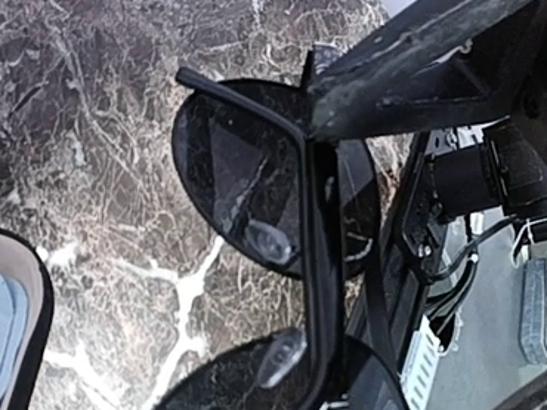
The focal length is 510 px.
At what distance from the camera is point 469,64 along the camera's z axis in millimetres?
130

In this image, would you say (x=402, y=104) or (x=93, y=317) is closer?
(x=402, y=104)

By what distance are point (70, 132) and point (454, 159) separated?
349mm

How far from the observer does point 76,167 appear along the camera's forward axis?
20.6cm

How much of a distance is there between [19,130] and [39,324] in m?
0.094

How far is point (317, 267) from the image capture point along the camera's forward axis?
3.69 inches

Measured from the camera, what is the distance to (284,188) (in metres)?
0.114

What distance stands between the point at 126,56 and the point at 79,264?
0.107 metres

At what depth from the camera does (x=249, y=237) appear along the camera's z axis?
11.3 cm

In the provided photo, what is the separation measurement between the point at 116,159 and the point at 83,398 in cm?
10.6

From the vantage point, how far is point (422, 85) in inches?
4.68

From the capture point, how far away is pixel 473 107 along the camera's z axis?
131 mm

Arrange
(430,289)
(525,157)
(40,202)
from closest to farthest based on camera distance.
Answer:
(40,202) < (525,157) < (430,289)

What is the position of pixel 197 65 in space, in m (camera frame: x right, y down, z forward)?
(-0.043, -0.078, 0.277)

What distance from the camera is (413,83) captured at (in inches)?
4.60

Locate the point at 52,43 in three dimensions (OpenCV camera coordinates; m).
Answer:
(-0.100, -0.073, 0.207)

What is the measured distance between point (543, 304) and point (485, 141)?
1.165 ft

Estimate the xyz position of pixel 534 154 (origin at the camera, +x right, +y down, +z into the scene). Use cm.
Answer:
(21.4, -4.0, 37.7)

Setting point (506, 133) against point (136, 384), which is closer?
point (136, 384)

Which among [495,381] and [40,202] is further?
[495,381]

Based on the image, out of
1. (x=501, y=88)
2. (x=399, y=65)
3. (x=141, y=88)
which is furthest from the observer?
(x=141, y=88)

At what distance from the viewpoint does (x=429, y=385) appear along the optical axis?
0.396 m

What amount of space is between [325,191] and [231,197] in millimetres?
23
